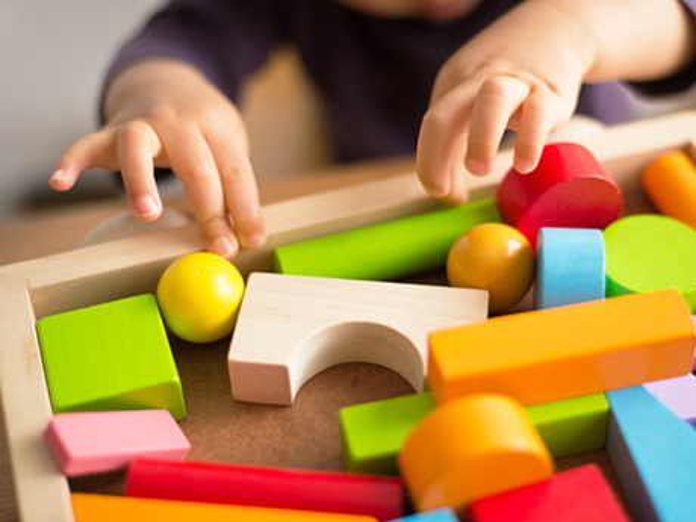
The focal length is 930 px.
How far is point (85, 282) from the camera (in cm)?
35.1
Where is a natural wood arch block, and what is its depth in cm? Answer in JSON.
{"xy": [338, 330], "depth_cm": 33.0}
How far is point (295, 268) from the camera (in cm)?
35.6
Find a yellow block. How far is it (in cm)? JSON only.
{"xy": [472, 453], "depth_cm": 26.3}
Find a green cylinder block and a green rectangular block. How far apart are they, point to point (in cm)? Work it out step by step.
Green cylinder block: at (386, 245), depth ≈ 36.6 cm
Green rectangular block: at (406, 410), depth ≈ 30.3 cm
Gap across the image ≈ 5.5 cm
Depth gap = 36.6 − 30.3 = 6.3 cm
Straight-line distance = √(gap across the image² + depth gap²) = √(5.5² + 6.3²) = 8.4 cm
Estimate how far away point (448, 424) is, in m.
0.270
